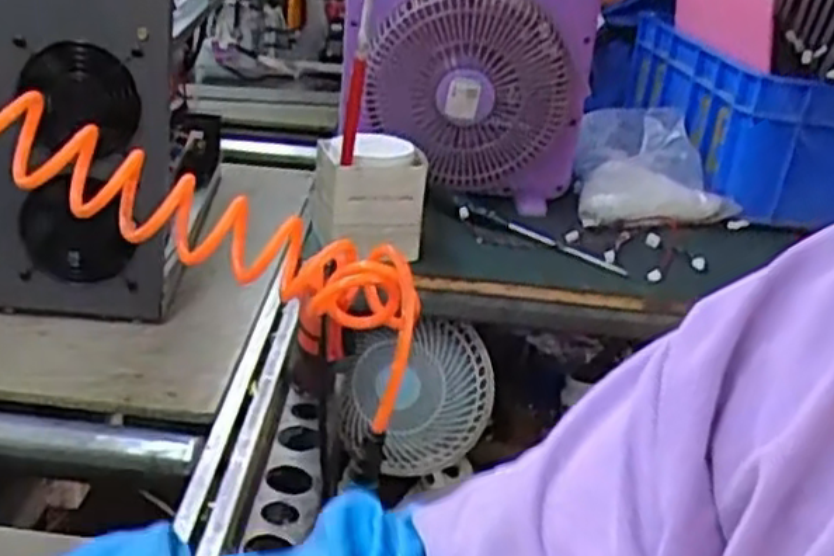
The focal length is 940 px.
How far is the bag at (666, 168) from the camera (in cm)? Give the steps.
Edges: (577, 208), (741, 208)
Physical size ≈ 22.3 cm
Size in pixels = 741 − 577 = 164 px
Depth = focal length × physical size / size in pixels = 940 × 22.3 / 164 = 127.8 cm
